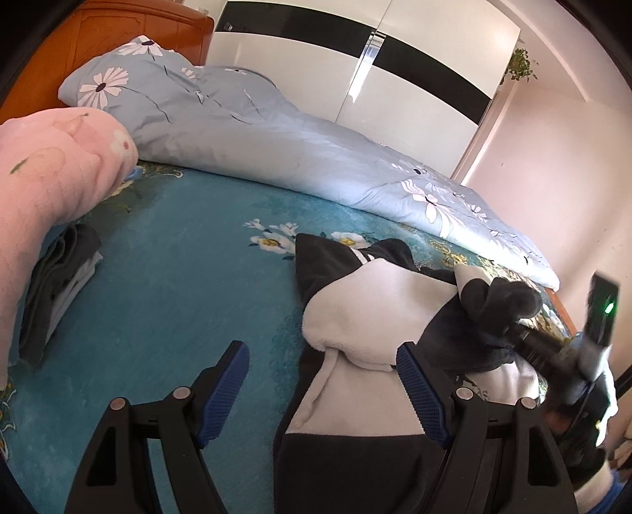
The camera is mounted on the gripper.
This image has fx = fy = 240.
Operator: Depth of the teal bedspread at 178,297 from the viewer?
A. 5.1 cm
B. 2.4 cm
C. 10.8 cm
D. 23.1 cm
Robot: D
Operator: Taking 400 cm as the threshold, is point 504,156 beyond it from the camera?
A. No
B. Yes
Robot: A
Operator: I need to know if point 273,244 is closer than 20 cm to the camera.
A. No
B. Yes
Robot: A
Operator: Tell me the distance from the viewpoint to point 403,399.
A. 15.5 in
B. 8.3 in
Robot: B
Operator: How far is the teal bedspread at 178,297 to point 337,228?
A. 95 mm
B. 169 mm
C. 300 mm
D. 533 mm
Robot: C
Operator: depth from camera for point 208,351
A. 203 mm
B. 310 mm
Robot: A
